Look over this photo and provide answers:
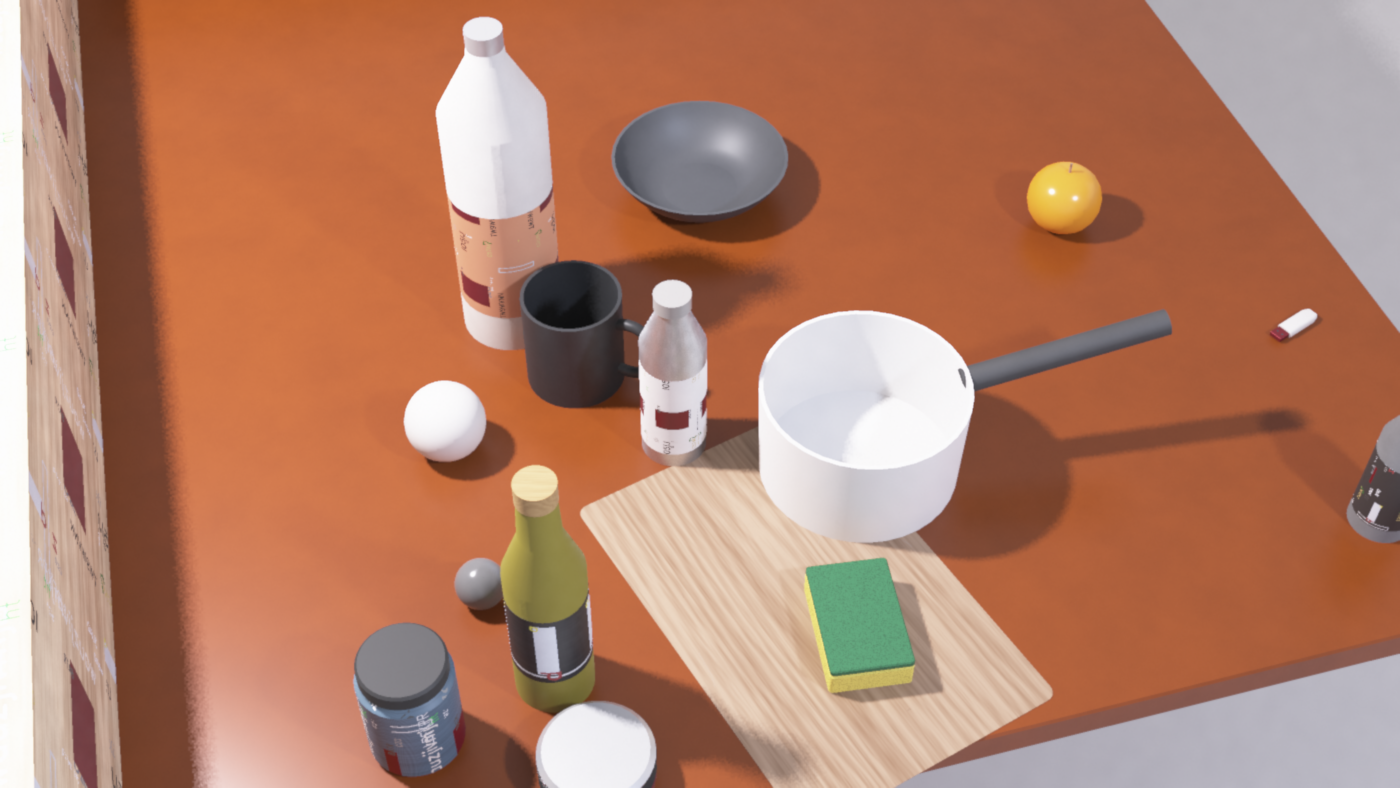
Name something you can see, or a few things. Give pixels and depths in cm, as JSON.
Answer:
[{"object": "jar", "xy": [409, 699], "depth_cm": 116.7}, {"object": "bottle", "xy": [673, 378], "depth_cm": 135.7}]

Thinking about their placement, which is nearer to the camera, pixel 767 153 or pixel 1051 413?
pixel 1051 413

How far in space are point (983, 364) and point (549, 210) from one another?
15.01 inches

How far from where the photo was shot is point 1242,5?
337.3 centimetres

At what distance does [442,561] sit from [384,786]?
201mm

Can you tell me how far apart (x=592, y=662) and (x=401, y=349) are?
39.5 centimetres

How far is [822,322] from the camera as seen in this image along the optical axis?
1.423m

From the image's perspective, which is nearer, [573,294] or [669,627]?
[669,627]

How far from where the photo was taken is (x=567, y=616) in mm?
1195

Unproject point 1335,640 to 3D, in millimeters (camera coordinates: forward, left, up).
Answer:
(1322, -487, -189)

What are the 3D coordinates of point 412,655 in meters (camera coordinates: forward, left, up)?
(1.189, 0.198, -0.180)

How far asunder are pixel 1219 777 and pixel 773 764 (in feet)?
3.877

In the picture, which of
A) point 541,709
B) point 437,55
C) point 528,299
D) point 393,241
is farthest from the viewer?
point 437,55

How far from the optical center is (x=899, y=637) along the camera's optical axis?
1288 mm

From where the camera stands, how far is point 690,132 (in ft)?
5.580

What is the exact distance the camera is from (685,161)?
66.70 inches

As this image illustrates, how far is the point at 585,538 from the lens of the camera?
1.386 metres

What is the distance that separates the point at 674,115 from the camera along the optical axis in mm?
1696
